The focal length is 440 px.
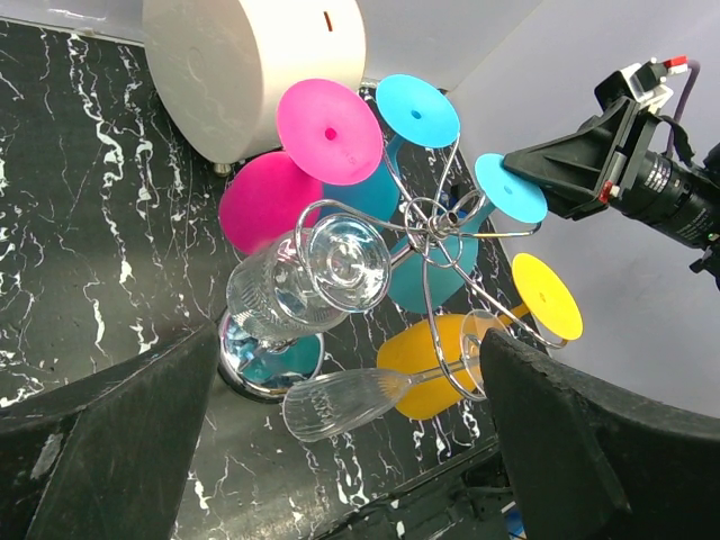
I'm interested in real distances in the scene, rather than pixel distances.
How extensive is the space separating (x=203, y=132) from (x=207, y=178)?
0.230ft

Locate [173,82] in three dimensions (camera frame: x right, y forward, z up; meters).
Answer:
(-0.229, 0.561, 0.244)

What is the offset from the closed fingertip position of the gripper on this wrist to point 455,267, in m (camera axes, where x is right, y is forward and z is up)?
(0.077, 0.172, 0.023)

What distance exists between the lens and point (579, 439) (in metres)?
0.082

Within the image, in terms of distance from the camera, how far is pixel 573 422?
0.085 metres

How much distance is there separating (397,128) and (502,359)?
0.252 m

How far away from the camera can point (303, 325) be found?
264 millimetres

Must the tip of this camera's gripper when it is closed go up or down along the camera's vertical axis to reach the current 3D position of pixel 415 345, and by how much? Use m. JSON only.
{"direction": "down", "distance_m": 0.045}

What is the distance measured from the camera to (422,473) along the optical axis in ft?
2.006

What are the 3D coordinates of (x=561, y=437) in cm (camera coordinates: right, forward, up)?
(4.3, 8.9, -3.3)

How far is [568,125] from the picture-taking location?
84.2 cm

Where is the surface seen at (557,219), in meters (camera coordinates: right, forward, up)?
(0.411, 0.877, 0.106)

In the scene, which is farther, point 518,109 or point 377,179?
point 518,109

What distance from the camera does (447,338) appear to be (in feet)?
1.234

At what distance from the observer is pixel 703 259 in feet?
1.314

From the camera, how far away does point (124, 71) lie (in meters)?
0.612

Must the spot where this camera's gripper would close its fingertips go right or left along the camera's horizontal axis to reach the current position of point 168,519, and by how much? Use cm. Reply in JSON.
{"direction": "left", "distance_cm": 4.5}

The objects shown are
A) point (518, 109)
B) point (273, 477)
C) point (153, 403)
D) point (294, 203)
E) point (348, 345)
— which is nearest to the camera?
point (153, 403)

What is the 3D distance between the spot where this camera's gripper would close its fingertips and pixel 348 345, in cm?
48.8

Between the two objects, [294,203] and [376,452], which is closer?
[294,203]

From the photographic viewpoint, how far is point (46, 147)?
51.5 centimetres

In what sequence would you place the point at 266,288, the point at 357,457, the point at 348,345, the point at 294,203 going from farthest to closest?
the point at 348,345 → the point at 357,457 → the point at 294,203 → the point at 266,288

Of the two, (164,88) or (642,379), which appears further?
(642,379)

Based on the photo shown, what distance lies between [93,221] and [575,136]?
20.37 inches

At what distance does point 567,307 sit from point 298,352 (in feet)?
1.080

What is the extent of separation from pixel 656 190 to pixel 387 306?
0.401 m

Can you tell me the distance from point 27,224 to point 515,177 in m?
0.506
